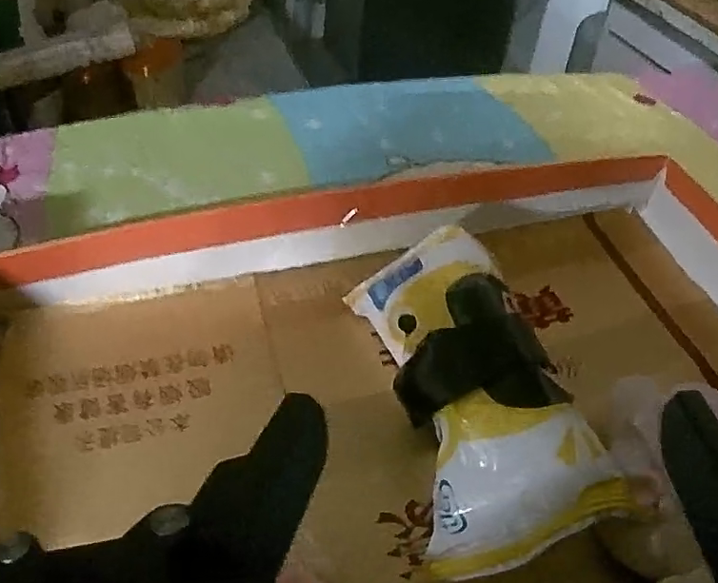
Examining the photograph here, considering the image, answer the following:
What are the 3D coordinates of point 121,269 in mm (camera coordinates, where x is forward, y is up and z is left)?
(197, 6, 86)

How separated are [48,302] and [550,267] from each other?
0.646 ft

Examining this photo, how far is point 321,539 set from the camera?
15.2 centimetres

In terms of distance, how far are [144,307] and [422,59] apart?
6.286ft

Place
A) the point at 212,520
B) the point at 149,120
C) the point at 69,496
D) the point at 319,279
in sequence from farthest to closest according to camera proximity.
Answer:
1. the point at 149,120
2. the point at 319,279
3. the point at 69,496
4. the point at 212,520

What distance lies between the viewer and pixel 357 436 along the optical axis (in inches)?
6.86

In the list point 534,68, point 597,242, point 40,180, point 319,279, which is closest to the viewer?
point 319,279

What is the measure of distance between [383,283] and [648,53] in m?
0.98

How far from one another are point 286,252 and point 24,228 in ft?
0.43

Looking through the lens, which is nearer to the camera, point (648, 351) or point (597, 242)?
point (648, 351)

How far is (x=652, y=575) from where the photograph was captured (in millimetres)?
128

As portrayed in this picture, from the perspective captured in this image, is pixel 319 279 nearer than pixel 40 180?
Yes

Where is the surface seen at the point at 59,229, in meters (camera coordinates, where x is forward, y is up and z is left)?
(0.238, 0.024, 0.137)

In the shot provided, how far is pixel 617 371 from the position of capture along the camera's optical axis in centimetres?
19.2

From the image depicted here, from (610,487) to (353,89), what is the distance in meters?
0.27

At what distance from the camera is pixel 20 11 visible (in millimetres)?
934

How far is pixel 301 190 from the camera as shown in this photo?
26.5cm

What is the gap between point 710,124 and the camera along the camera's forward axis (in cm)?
34.1

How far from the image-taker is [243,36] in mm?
1036

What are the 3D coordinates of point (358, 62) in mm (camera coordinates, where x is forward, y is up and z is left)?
(1841, 753, 24)

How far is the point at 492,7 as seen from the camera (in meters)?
1.86

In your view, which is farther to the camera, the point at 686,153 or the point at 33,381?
the point at 686,153

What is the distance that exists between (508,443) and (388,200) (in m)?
0.11
